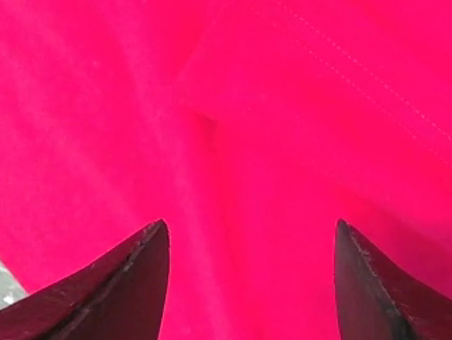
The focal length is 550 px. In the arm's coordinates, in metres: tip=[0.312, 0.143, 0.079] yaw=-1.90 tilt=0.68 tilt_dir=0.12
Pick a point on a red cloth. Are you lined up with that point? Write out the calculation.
Red cloth: at (252, 42)
Spot straight below the gripper: (308, 177)
Error right in the image ≈ -0.020 m
Error up in the image ≈ 0.048 m
Image right, in the arm's axes = (cos(yaw), sin(yaw)) = (cos(-1.90), sin(-1.90)) = (-0.323, -0.946)
Image up, in the arm's axes = (-sin(yaw), cos(yaw)) = (0.946, -0.323)
Move = error right · image right + error up · image up = -0.020 · (-0.323, -0.946) + 0.048 · (0.946, -0.323) = (0.052, 0.003) m
New position = tip + move = (0.312, 0.143) + (0.052, 0.003) = (0.364, 0.146) m
Length of the move = √(0.052² + 0.003²) = 0.052 m
Lined up (within 0.02 m)? 0.052 ≥ 0.02, so no
